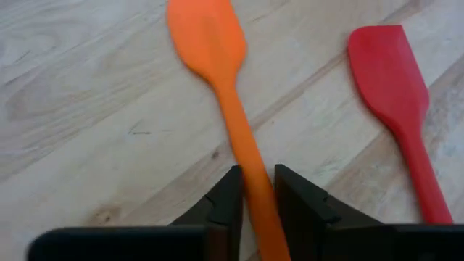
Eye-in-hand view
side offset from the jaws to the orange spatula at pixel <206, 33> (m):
left 0.022
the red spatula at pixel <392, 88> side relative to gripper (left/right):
right
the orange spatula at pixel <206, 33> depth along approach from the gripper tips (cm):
1.9
